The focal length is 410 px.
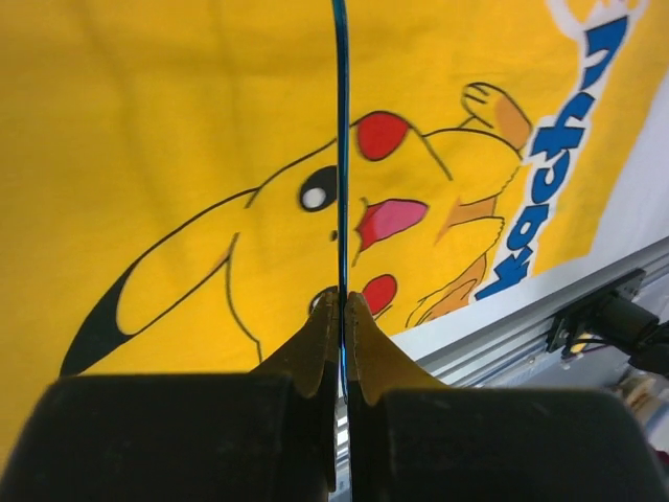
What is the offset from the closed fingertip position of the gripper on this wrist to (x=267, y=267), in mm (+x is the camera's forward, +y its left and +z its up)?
(78, 41, 11)

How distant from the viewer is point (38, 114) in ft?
0.46

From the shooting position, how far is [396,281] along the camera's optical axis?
0.974ft

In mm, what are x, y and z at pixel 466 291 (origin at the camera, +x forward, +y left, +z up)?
(358, -111, -35)

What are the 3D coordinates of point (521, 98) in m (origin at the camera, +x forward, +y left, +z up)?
(0.267, -0.119, 0.101)

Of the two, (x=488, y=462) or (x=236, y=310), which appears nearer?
(x=488, y=462)

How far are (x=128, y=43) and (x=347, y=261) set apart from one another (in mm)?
160

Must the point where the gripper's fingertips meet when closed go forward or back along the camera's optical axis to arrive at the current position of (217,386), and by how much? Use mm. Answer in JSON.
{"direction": "back", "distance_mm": 115}

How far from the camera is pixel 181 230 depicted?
191mm

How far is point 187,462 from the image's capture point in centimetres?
3.0

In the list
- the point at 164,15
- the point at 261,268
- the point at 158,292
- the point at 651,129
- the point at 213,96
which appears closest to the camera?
the point at 164,15

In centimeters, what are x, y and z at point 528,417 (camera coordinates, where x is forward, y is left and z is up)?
(3.2, -1.5, -1.3)

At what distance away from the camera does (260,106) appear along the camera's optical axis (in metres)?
0.18

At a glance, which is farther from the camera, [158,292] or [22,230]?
[158,292]

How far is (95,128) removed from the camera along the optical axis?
152 mm

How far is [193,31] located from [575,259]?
442 mm

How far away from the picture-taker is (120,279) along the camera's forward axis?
0.19 metres

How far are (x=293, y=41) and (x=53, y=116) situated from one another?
0.317 feet

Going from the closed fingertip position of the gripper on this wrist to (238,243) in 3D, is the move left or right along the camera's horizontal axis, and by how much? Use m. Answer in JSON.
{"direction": "left", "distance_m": 0.053}

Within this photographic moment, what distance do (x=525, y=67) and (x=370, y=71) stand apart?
0.391ft

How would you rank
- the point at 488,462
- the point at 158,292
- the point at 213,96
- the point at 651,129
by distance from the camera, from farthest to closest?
the point at 651,129 → the point at 158,292 → the point at 213,96 → the point at 488,462

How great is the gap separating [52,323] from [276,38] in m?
0.16

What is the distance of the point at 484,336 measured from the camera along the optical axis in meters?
0.43

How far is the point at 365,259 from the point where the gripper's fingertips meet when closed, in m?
0.12

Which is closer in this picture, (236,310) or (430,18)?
(430,18)

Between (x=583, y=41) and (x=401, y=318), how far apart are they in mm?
232

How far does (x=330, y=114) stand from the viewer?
0.20 metres
